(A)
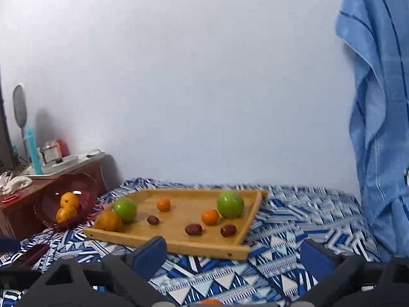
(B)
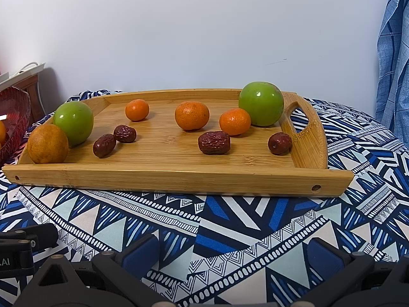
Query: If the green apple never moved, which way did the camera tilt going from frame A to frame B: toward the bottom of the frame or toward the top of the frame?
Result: Toward the bottom of the frame
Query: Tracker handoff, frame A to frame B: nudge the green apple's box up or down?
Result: Up
